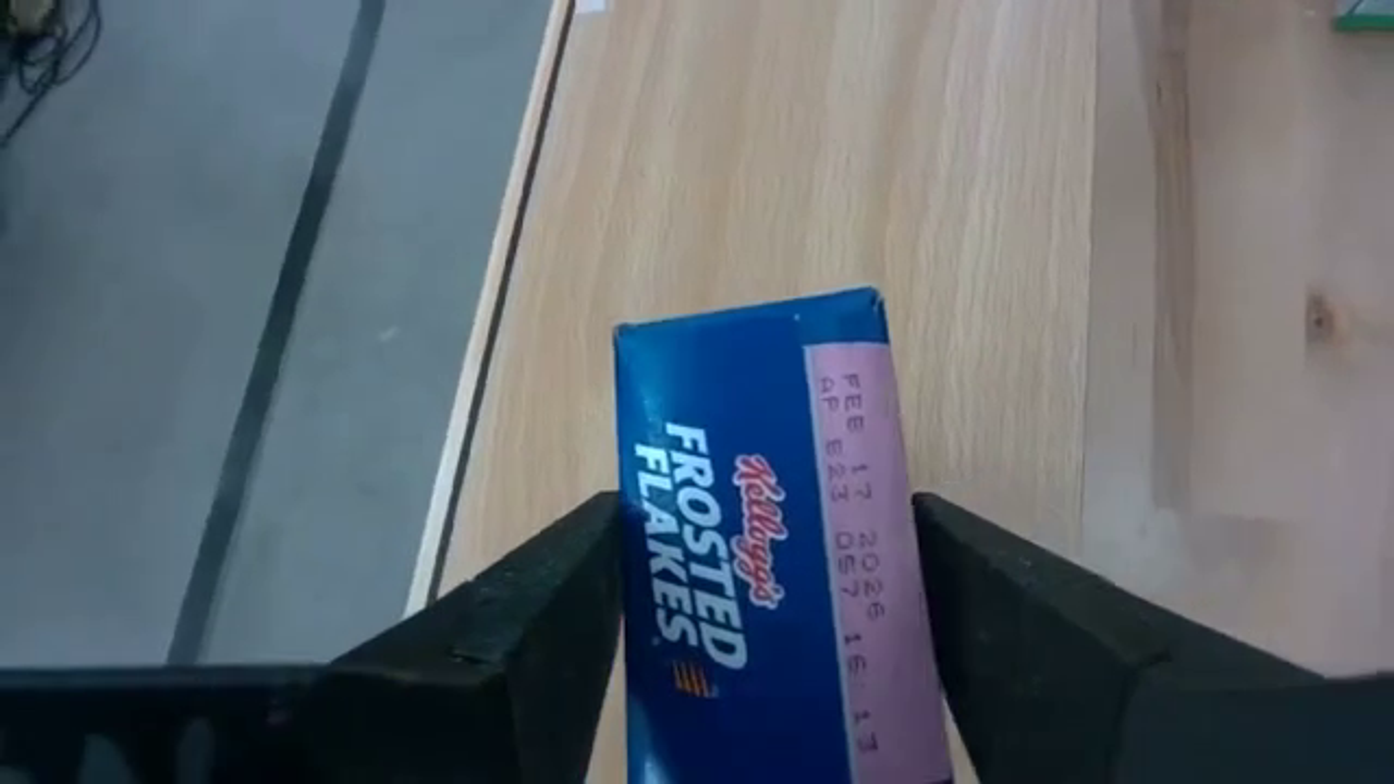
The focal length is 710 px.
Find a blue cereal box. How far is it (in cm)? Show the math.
Pixel: (780, 676)
Edge pixels: (623, 545), (913, 536)
Span in the image = √((913 − 623)² + (545 − 536)²) = 290 px
True span ≈ 3.8 cm
Distance = focal length × true span / span in the image = 710 × 3.8 / 290 = 9.3 cm
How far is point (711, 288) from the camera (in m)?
0.239
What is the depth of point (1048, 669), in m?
0.069
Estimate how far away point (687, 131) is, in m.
0.258
